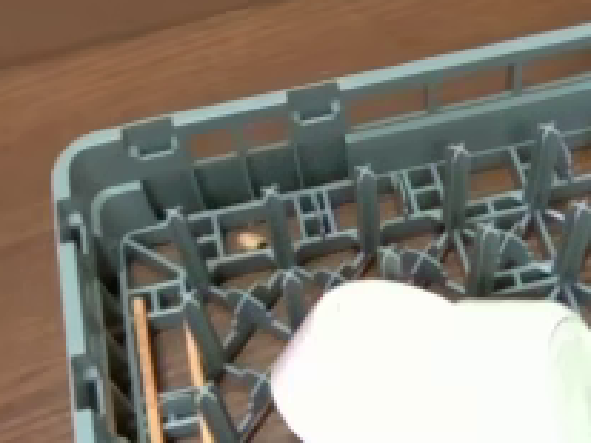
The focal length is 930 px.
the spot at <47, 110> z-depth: 0.677 meters
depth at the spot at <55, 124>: 0.668 meters
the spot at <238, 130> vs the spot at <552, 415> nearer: the spot at <552, 415>
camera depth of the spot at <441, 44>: 0.666 meters
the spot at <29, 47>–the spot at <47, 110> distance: 0.052 meters
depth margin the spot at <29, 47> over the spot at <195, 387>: 0.169 meters
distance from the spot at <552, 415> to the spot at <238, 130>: 0.244 meters
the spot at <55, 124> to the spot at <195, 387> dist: 0.246 meters
